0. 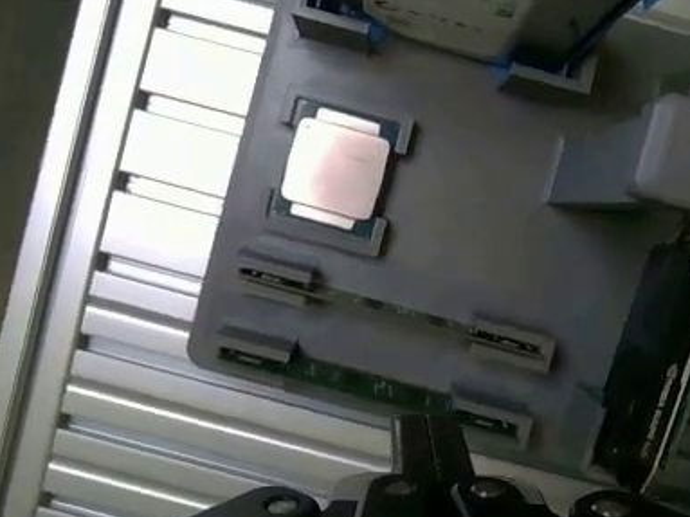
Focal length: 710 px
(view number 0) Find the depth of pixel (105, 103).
33.9 cm

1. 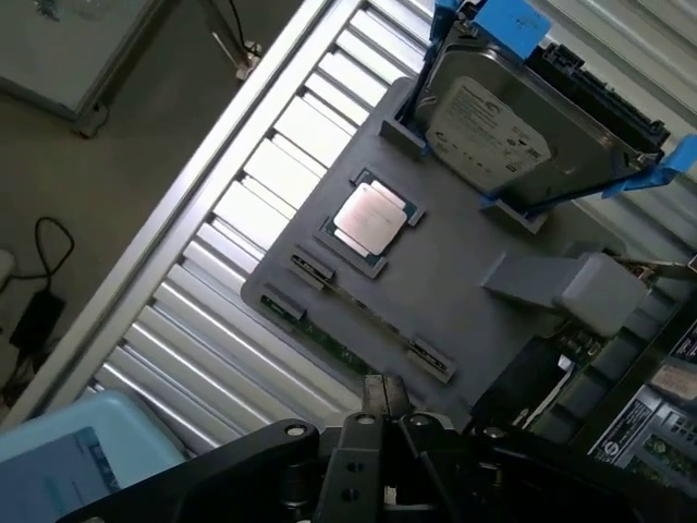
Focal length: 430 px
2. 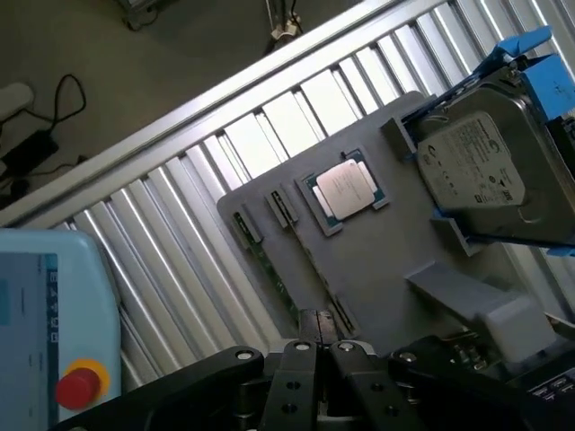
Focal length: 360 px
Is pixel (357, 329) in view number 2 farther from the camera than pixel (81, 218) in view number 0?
No

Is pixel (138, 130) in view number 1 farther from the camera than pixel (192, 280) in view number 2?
Yes

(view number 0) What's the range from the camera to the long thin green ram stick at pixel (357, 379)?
33.1 cm

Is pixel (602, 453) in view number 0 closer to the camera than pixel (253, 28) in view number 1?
Yes

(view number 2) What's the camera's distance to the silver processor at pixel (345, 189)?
29.9 cm

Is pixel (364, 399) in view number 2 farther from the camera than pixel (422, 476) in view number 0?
No

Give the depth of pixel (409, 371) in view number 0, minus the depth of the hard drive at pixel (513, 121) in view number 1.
13.0 cm

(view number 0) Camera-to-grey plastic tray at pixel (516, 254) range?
32.5 cm

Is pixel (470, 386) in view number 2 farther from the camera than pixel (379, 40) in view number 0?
No

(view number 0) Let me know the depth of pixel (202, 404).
34.7 cm

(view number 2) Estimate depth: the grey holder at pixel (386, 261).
31.5 cm

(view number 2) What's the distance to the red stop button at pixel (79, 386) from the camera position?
27.2 cm

